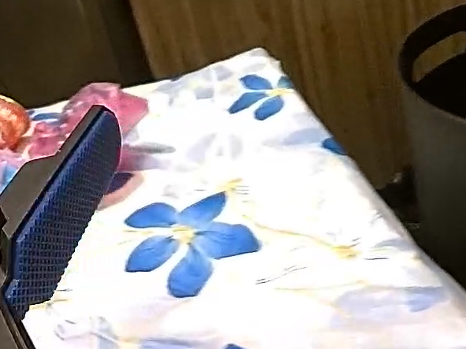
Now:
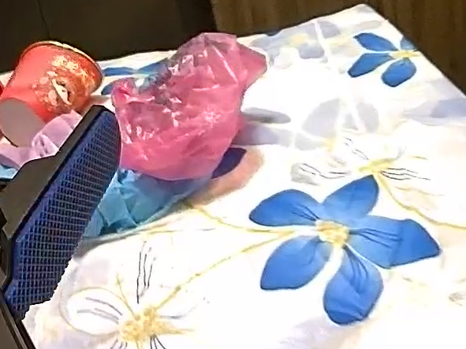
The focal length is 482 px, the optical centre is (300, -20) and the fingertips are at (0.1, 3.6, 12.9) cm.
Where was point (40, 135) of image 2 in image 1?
out of view
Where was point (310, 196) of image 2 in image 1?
[172, 207]
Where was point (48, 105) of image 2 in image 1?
out of view
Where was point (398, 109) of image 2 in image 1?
[260, 139]
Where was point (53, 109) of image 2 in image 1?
out of view
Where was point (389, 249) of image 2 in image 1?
[223, 246]
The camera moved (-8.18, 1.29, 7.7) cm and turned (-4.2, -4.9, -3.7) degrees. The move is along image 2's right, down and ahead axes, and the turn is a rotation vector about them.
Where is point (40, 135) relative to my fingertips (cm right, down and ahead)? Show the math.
Match in image 1: out of view, so can't triangulate
Estimated depth ≈ 28.4 cm
Right of the camera ≈ -17.9 cm
Down from the camera ≈ 10.7 cm
From the fingertips = (right, down, depth) - fingertips = (-17.9, 10.7, 28.4) - (0.1, 3.6, 12.9) = (-18.0, 7.1, 15.5) cm
Is that point where the fingertips would close? no
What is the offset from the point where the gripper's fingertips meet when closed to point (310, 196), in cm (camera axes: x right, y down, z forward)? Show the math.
Match in image 1: (172, 207)
Lens distortion: too large to triangulate
Estimated depth ≈ 26.0 cm
Right of the camera ≈ 0.6 cm
Down from the camera ≈ 12.6 cm
From the fingertips = (right, down, depth) - fingertips = (0.6, 12.6, 26.0) - (0.1, 3.6, 12.9) = (0.5, 9.0, 13.1) cm
Is that point where the fingertips would close? no
